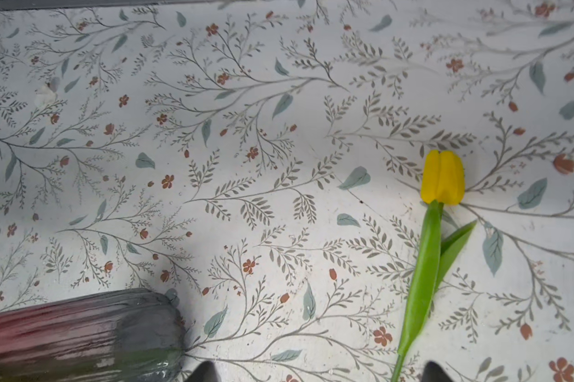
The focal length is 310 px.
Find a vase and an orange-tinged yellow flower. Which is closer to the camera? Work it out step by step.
Vase: at (64, 366), depth: about 20.1 cm
Orange-tinged yellow flower: at (443, 168), depth: about 23.8 cm
Comparison: 20.1 < 23.8
Closer: vase
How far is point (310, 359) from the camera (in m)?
0.263
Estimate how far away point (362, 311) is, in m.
0.260
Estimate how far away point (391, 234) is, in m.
0.270
